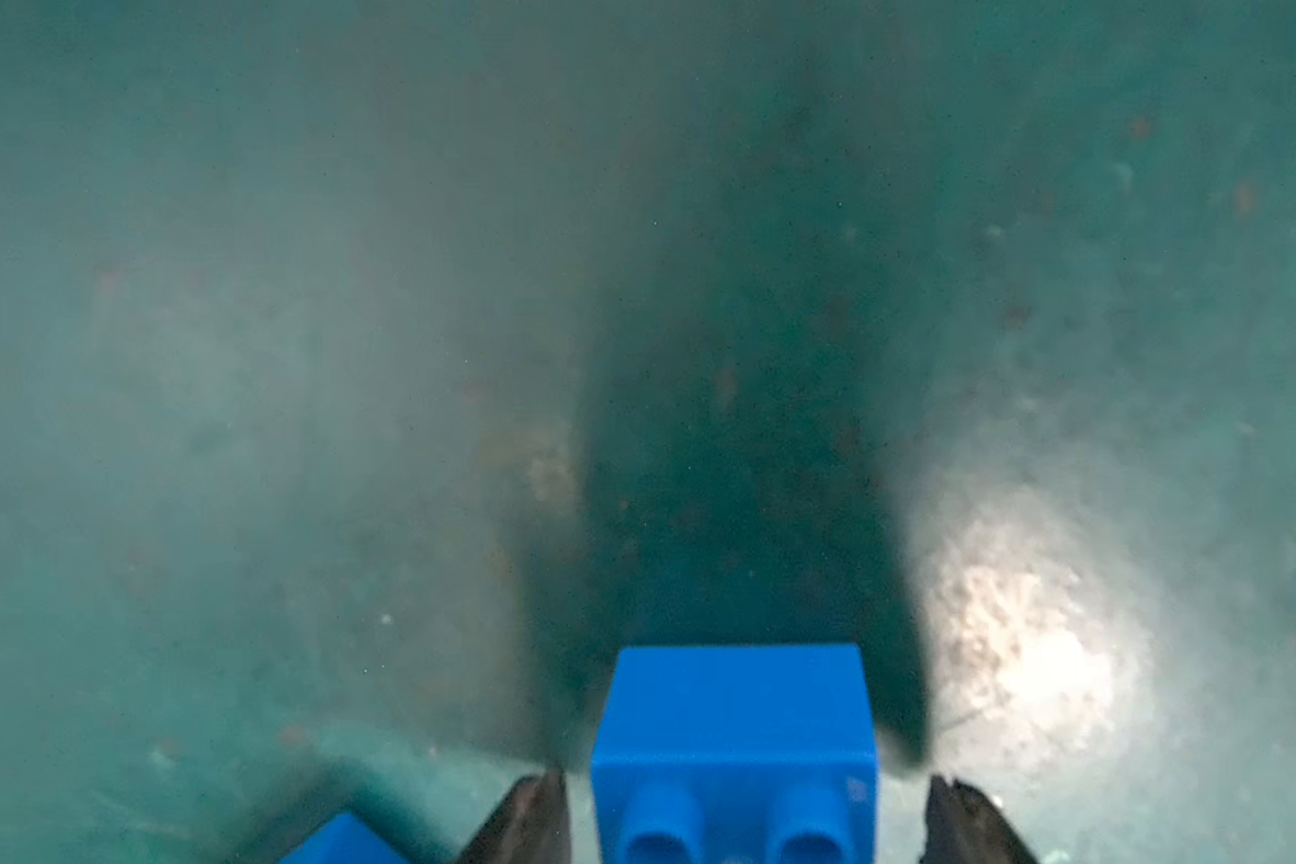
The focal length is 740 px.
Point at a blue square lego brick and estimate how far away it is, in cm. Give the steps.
Location: (734, 751)
Opposite edges: (598, 827), (874, 824)
Size in pixels = √((874 − 598)² + (827 − 824)²) = 276 px
Physical size ≈ 3.0 cm
Depth = focal length × physical size / size in pixels = 740 × 3.0 / 276 = 8.0 cm
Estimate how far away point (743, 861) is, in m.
0.080
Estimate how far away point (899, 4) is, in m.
0.072
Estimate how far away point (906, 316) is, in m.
0.081
